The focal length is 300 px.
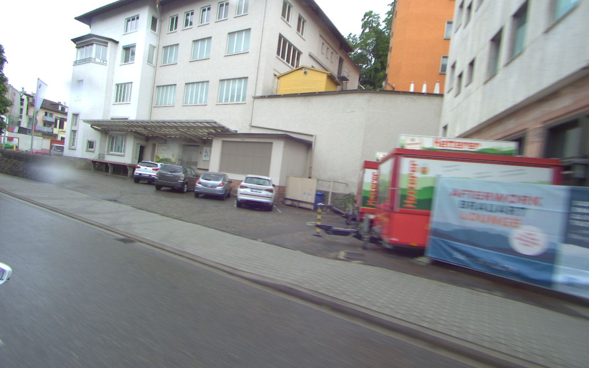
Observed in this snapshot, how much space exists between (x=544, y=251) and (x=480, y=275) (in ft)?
4.44

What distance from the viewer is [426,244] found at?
704cm

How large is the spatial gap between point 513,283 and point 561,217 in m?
1.63

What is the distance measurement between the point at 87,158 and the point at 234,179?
75.2 feet

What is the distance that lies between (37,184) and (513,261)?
1968 centimetres

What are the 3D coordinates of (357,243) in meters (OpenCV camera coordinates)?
(1.84, 1.48, 9.01)

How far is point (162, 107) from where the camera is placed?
104 ft

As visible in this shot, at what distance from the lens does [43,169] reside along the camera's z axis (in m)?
15.7

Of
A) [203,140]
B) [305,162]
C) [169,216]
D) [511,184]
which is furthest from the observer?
[203,140]

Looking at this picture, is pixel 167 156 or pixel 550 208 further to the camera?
pixel 167 156

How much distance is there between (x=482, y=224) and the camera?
623cm

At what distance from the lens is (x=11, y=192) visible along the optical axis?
11829 millimetres

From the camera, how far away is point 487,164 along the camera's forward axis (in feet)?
22.6

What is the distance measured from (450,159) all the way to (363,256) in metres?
2.96

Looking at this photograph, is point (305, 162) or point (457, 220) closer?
point (457, 220)

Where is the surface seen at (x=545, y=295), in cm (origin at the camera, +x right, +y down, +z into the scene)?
(462, 183, 560)

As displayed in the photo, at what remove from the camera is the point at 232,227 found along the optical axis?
376 inches

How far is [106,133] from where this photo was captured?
34.5m

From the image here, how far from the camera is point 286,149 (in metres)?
19.4

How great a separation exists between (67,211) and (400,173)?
982 centimetres

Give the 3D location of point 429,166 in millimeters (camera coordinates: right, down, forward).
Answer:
(3108, -575, 7043)

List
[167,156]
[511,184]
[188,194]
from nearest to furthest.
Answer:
[511,184]
[188,194]
[167,156]

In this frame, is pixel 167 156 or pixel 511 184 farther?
pixel 167 156
